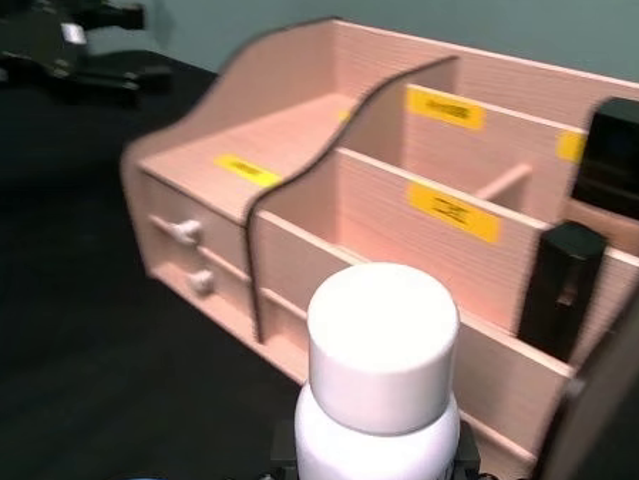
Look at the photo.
Operator: The point at 377,415 vs pixel 184,178: is the first one farther from the camera?
Robot: No
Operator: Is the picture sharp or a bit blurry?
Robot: It is a bit blurry, with soft edges and labels that are hard to read.
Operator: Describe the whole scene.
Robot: A light wooden organizer with dark-edged dividers, yellow labels and small drawers with round knobs stands on a black surface in front of a plain greenish wall. A white capped bottle is in the foreground, and dark upright items sit in the compartments on the right. Part of some black equipment is visible at the upper left.
Operator: At what distance from the camera does pixel 562,423 appear? Roughly is fine. Write numbers in words.
Robot: One hundred seventy-two millimetres
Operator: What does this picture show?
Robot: A white bottle with a white cap is held in front of a light wooden desktop organizer with compartments, small drawers and yellow labels.
Operator: please estimate depth for pixel 32,445
Roughly is fine. Write numbers in words.
Robot: Two hundred seventy-two millimetres
Operator: What is the depth value of pixel 384,254? Roughly is fine. Write numbers in words.
Robot: Three hundred four millimetres
